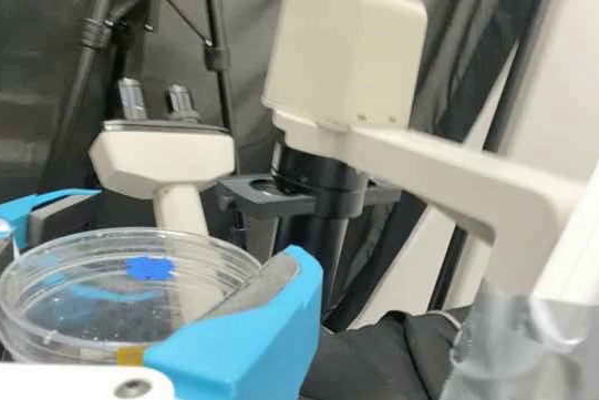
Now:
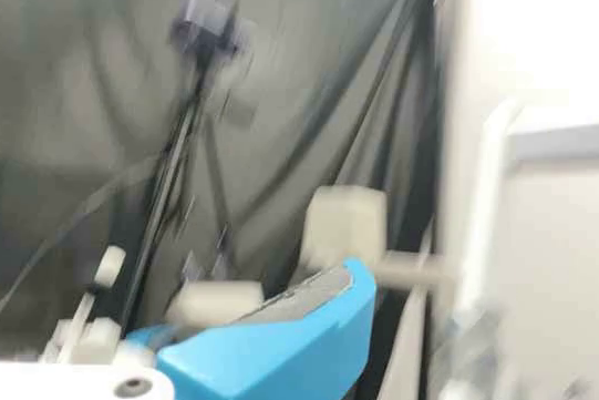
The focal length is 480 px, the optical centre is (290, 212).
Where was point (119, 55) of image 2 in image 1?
out of view
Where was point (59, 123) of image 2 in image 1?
out of view
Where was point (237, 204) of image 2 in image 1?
[226, 16]
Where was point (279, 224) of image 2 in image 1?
hidden
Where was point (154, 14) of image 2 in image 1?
out of view
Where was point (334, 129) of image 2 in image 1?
out of view
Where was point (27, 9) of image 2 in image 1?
out of view
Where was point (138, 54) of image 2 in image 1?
out of view
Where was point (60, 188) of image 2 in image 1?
out of view
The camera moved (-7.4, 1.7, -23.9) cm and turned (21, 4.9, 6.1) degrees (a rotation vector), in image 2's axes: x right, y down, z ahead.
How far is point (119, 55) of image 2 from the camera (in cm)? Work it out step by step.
Same point in image 1: out of view, so can't triangulate
Depth ≈ 91.7 cm
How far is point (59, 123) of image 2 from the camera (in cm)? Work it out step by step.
Same point in image 1: out of view, so can't triangulate
Depth ≈ 86.0 cm
